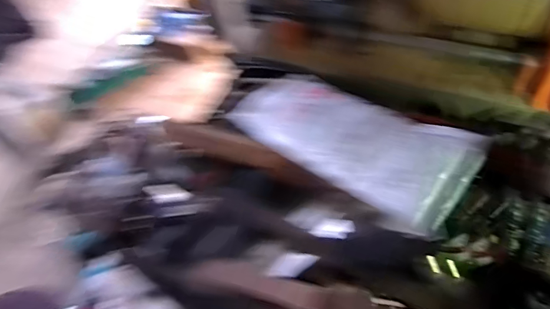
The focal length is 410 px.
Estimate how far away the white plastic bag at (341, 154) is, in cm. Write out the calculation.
Edge pixels: (229, 112), (465, 192)
Physical size ≈ 20.8 cm
Apparent size = sqrt((465 - 229)^2 + (192 - 112)^2) = 249 px
Depth = focal length * physical size / apparent size = 410 * 20.8 / 249 = 34.2 cm
